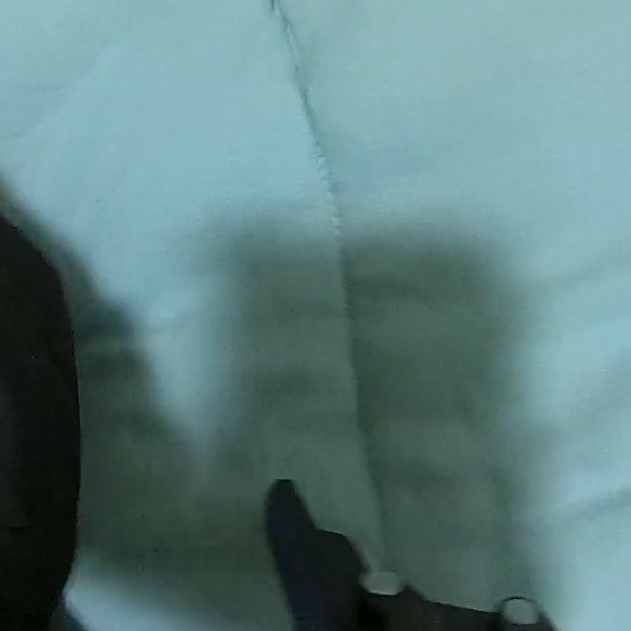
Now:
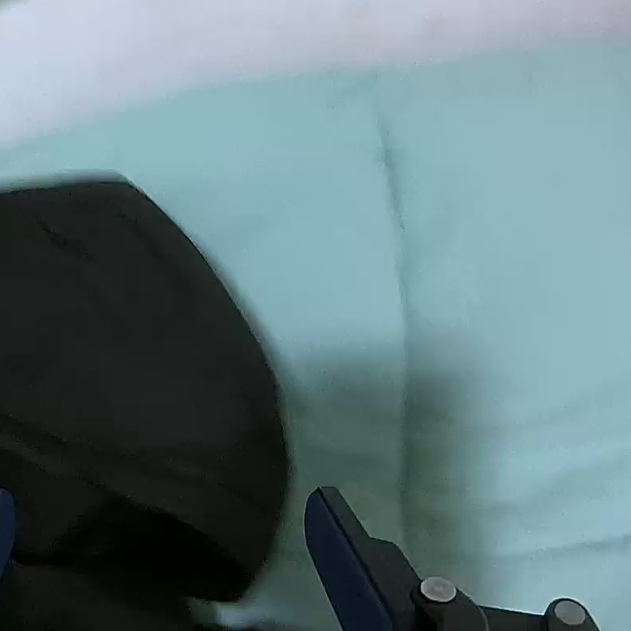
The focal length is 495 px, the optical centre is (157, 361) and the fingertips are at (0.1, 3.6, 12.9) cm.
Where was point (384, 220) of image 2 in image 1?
[277, 54]
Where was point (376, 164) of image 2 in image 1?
out of view
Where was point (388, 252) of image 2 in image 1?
[290, 93]
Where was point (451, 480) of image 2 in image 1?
[450, 400]
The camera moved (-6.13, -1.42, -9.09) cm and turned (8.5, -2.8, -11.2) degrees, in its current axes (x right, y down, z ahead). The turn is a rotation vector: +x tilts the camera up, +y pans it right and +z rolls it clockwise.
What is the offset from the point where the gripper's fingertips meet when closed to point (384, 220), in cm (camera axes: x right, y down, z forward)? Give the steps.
Same point in image 1: (277, 54)
Lens distortion: too large to triangulate
Estimated depth ~ 25.0 cm
Right of the camera ~ 12.8 cm
Down from the camera ~ -8.0 cm
From the fingertips = (right, down, depth) - fingertips = (12.8, -8.0, 25.0) - (0.1, 3.6, 12.9) = (12.7, -11.6, 12.1) cm
Between the fingers? no
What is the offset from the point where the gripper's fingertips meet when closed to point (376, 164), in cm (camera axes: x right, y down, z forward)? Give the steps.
Same point in image 1: out of view, so can't triangulate
Estimated depth ~ 25.8 cm
Right of the camera ~ 13.1 cm
Down from the camera ~ -11.8 cm
From the fingertips = (right, down, depth) - fingertips = (13.1, -11.8, 25.8) - (0.1, 3.6, 12.9) = (13.0, -15.4, 12.9) cm
Between the fingers? no
